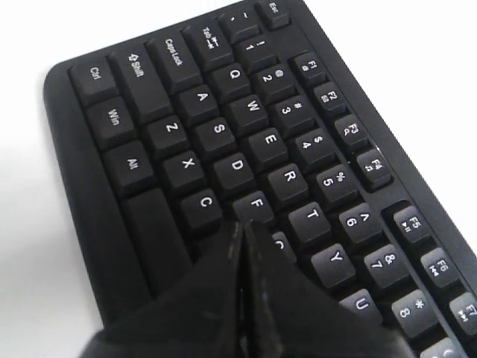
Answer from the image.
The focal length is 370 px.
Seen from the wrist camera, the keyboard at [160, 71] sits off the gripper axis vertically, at 0.054 m up.
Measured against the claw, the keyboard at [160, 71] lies left.
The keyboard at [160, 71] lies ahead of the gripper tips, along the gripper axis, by 0.080 m.
